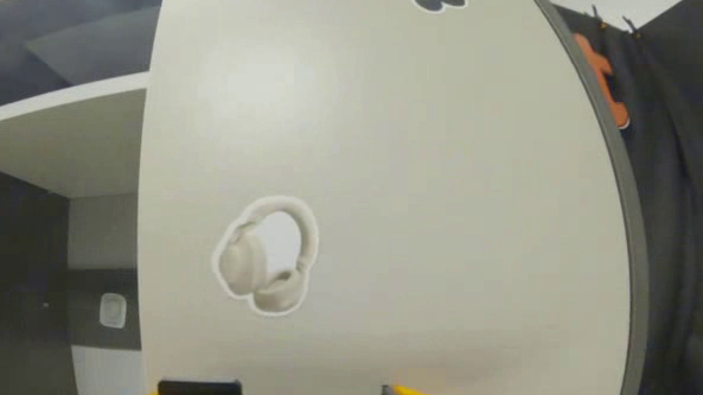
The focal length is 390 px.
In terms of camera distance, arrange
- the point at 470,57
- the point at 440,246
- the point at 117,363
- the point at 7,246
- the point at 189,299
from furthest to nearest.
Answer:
the point at 117,363 → the point at 7,246 → the point at 470,57 → the point at 440,246 → the point at 189,299

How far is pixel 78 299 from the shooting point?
0.37 m

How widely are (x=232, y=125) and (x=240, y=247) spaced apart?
0.204 feet

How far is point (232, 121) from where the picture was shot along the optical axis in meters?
0.16

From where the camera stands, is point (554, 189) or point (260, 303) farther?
point (554, 189)

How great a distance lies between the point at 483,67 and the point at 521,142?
5.2 cm

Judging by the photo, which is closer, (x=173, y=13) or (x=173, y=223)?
(x=173, y=223)

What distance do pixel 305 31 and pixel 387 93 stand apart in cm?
5.8

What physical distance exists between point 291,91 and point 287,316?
0.371 ft

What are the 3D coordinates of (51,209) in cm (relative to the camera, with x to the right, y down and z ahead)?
(-35.1, 0.7, 34.8)

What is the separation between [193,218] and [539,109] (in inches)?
7.45

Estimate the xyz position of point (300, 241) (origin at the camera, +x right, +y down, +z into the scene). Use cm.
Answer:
(-2.0, 2.0, 15.1)

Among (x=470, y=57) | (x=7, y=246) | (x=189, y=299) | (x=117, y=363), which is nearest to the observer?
(x=189, y=299)

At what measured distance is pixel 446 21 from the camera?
0.20 meters

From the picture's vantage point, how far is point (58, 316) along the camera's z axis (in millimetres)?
333

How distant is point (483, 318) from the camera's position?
0.15 metres

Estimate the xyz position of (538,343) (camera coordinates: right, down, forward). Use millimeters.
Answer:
(93, 74, 154)

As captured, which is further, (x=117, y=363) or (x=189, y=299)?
(x=117, y=363)

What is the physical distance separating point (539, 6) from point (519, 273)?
8.64 inches

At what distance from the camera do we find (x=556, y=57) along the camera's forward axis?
208 millimetres

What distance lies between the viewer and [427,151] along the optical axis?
0.562 ft

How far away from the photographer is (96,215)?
0.40 metres

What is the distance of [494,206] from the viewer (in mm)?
169
